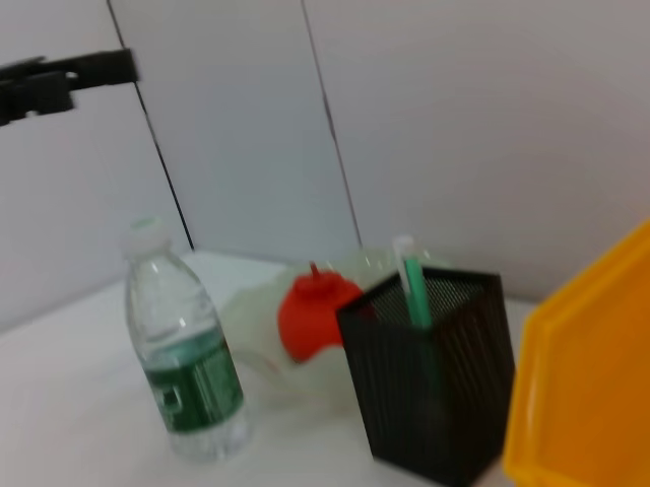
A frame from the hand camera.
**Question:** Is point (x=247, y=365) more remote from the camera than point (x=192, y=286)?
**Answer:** Yes

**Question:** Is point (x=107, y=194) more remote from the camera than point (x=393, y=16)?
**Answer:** Yes

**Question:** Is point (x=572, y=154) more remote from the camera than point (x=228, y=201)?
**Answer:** No

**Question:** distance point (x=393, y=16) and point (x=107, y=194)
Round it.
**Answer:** 55 centimeters

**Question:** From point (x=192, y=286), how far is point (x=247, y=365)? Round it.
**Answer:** 11 centimeters

